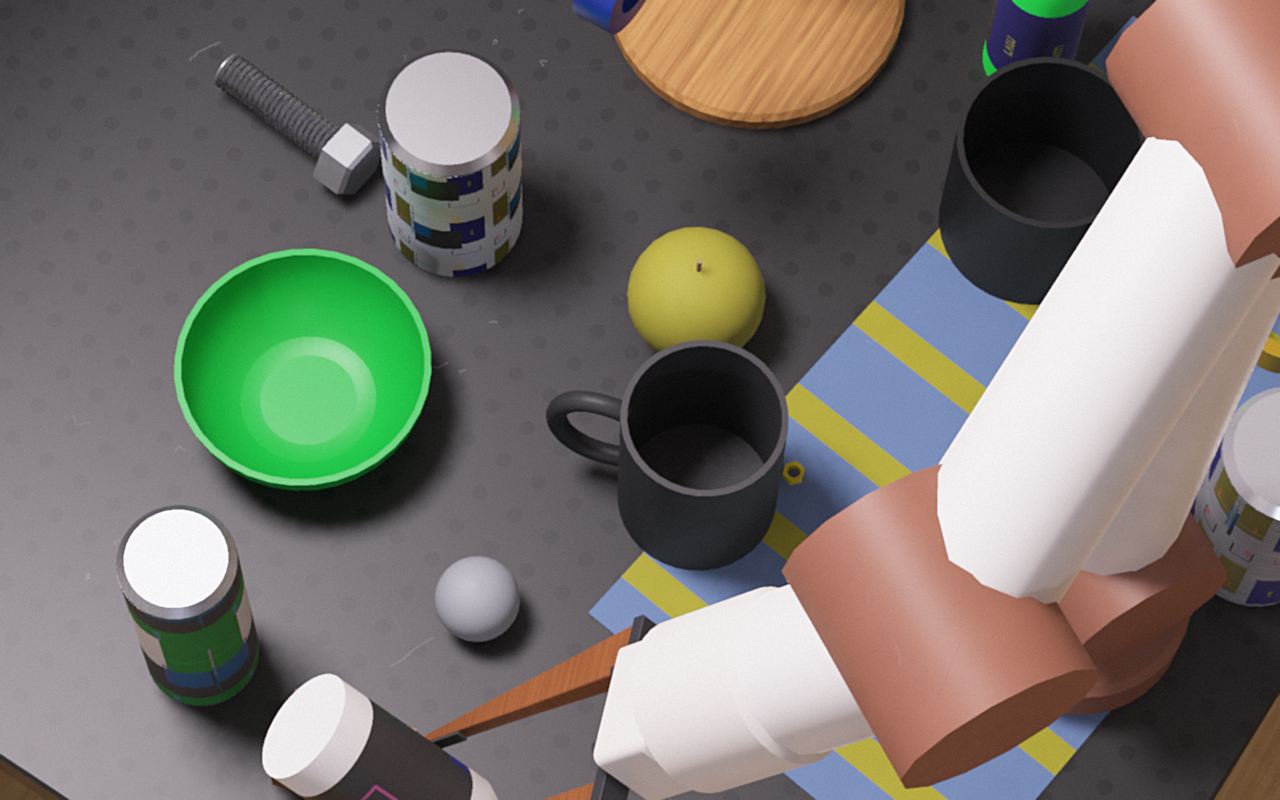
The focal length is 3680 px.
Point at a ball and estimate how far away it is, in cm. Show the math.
Location: (477, 598)
Edge pixels: (447, 569), (507, 628)
Size in pixels = sqrt((507 - 447)^2 + (628 - 569)^2) = 84 px
Physical size: about 3.9 cm
Depth = focal length * physical size / size in pixels = 3680 * 3.9 / 84 = 170.9 cm
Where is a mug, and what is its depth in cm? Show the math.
Location: (1034, 169)
Edge pixels: (959, 271), (1090, 67)
Size in pixels = sqrt((1090 - 959)^2 + (271 - 67)^2) = 242 px
Physical size: about 12.1 cm
Depth = focal length * physical size / size in pixels = 3680 * 12.1 / 242 = 184.0 cm
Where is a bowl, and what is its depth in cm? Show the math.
Location: (303, 369)
Edge pixels: (175, 369), (430, 369)
Size in pixels = 430 - 175 = 255 px
Physical size: about 12.0 cm
Depth = focal length * physical size / size in pixels = 3680 * 12.0 / 255 = 173.2 cm
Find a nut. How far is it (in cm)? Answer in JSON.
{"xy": [796, 467], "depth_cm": 176.8}
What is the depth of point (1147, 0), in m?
1.872
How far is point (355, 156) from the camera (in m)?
1.795
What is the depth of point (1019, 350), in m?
1.269
